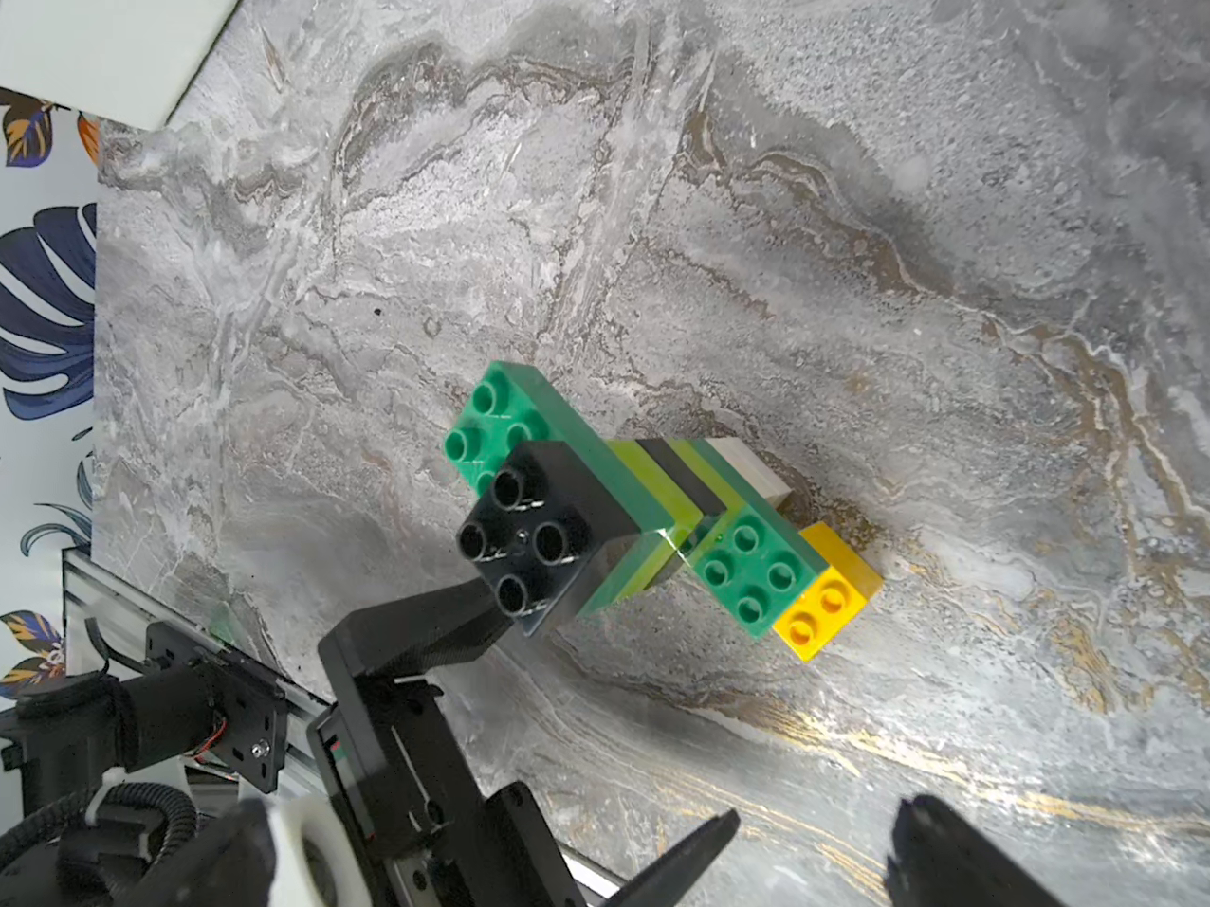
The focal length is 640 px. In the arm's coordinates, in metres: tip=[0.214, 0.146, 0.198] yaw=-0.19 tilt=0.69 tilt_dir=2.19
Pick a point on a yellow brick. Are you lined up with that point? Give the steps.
Yellow brick: at (839, 594)
Going straight down, the gripper lands at: (807, 635)
Error right in the picture ≈ 0.010 m
Error up in the picture ≈ 0.013 m
Picture right, in the arm's axes = (cos(yaw), sin(yaw)) = (cos(-0.19), sin(-0.19)) = (0.982, -0.189)
Picture up, in the arm's axes = (-sin(yaw), cos(yaw)) = (0.189, 0.982)
Move = error right * picture right + error up * picture up = 0.010 * (0.982, -0.189) + 0.013 * (0.189, 0.982) = (0.012, 0.011) m
Target = tip + move = (0.214, 0.146) + (0.012, 0.011) = (0.226, 0.157) m
Length of the move = sqrt(0.012^2 + 0.011^2) = 0.016 m
Lined up (within 0.02 m)? 0.016 < 0.02, so yes
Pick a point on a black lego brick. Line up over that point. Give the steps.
Black lego brick: at (548, 531)
Going straight down, the gripper lands at: (807, 635)
Error right in the picture ≈ -0.035 m
Error up in the picture ≈ 0.038 m
Picture right, in the arm's axes = (cos(yaw), sin(yaw)) = (cos(-0.19), sin(-0.19)) = (0.982, -0.189)
Picture up, in the arm's axes = (-sin(yaw), cos(yaw)) = (0.189, 0.982)
Move = error right * picture right + error up * picture up = -0.035 * (0.982, -0.189) + 0.038 * (0.189, 0.982) = (-0.027, 0.044) m
Target = tip + move = (0.214, 0.146) + (-0.027, 0.044) = (0.187, 0.190) m
Length of the move = sqrt((-0.027)^2 + 0.044^2) = 0.052 m
Lined up before the move (within 0.02 m)? 0.052 >= 0.02, so no
